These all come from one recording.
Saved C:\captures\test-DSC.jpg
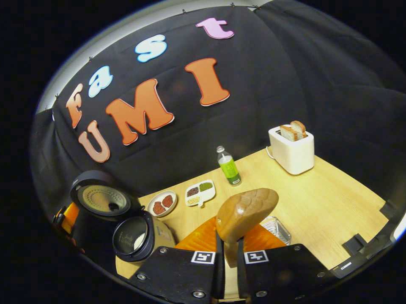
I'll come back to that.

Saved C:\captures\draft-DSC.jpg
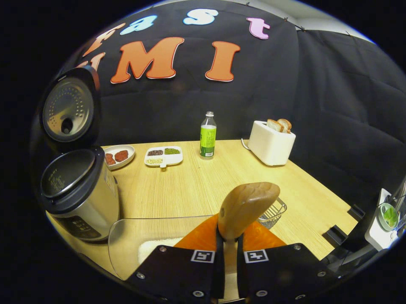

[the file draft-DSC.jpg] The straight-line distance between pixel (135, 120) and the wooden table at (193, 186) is 21.2 in.
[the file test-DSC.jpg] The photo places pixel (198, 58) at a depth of 21.7 in.
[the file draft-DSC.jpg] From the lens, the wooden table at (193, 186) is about 15.6 in away.
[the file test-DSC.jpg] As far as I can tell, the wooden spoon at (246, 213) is 2.8 in from the camera.
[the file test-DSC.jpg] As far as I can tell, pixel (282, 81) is 23.6 in from the camera.
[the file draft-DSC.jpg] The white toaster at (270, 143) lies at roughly 18.6 in from the camera.
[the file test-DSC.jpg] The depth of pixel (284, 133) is 18.3 in.
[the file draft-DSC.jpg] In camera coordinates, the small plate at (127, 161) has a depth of 19.3 in.
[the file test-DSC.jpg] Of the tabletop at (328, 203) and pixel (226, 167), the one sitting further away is pixel (226, 167).
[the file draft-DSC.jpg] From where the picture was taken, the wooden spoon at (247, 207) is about 2.9 in away.
